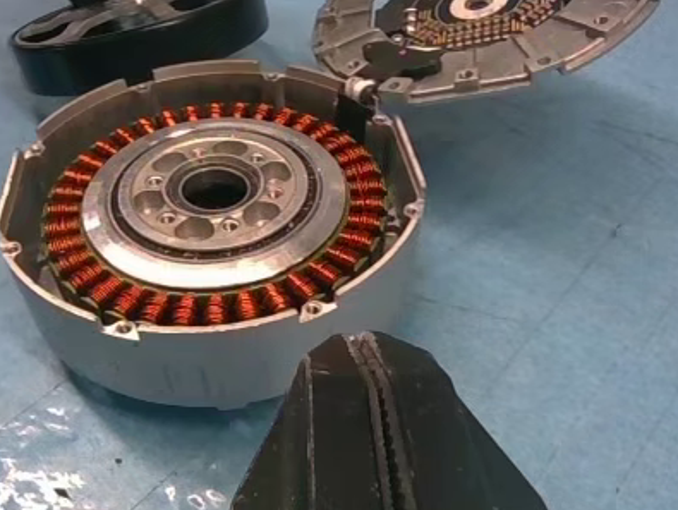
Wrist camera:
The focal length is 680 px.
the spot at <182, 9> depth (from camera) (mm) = 210
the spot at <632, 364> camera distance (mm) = 162
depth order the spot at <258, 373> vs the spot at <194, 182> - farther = spot at <194, 182>
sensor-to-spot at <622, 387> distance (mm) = 158
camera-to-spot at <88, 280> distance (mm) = 141
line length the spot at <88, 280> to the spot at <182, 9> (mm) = 107
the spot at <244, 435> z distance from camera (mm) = 146
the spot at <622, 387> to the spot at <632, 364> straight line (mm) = 7
